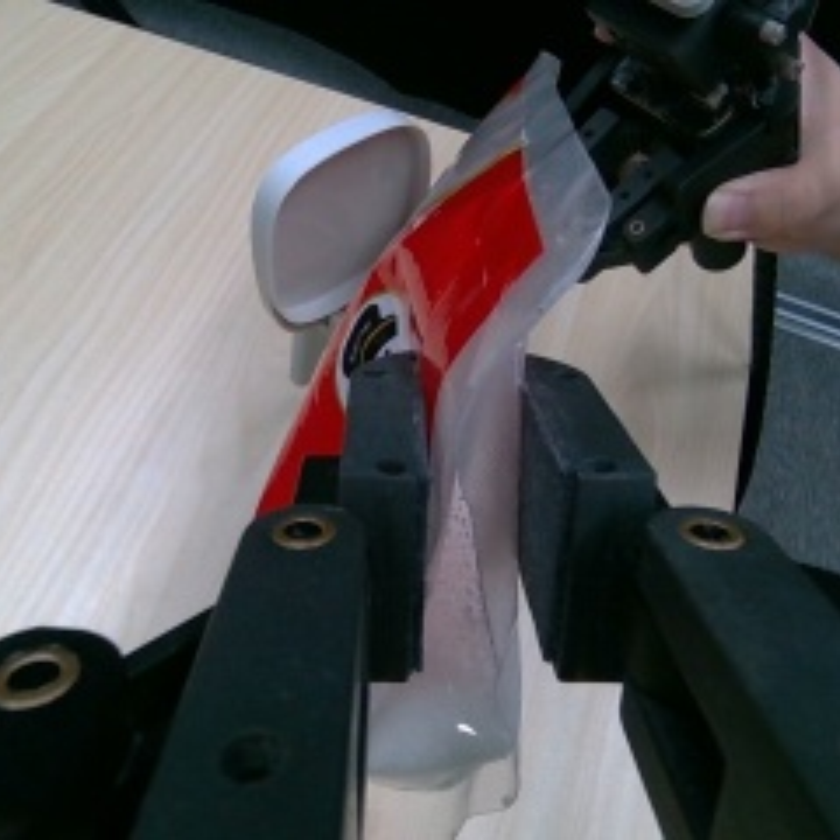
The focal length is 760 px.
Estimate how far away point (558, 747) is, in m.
0.330
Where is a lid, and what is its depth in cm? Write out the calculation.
Location: (344, 187)
Opposite edges: (264, 297), (397, 113)
Apparent span = √((397 − 264)² + (297 − 113)²) = 227 px
True span ≈ 7.9 cm
Depth = focal length × true span / apparent span = 760 × 7.9 / 227 = 26.4 cm
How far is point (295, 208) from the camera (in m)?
0.259
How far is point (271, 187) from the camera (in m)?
0.244
